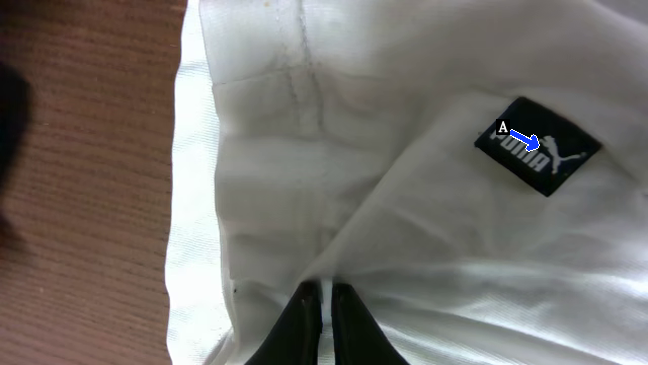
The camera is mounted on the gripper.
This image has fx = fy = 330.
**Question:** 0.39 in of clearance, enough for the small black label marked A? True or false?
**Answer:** False

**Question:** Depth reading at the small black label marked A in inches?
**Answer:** 3.2 in

